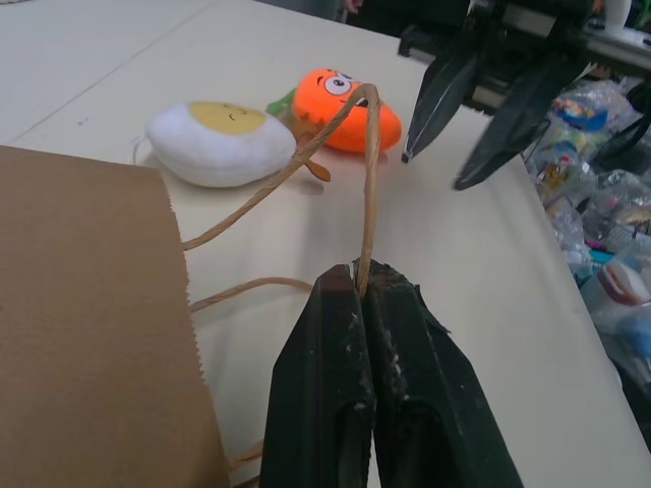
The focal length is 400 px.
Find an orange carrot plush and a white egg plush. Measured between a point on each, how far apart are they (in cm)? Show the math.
Orange carrot plush: pixel (323, 88), depth ≈ 30.5 cm
White egg plush: pixel (218, 144), depth ≈ 23.6 cm
Gap across the image ≈ 8.7 cm
Depth gap = 30.5 - 23.6 = 6.9 cm
Distance = √(gap across the image² + depth gap²) = √(8.7² + 6.9²) = 11.1 cm
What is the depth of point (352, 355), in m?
0.062
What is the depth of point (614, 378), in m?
0.226
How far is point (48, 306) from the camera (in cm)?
9.5
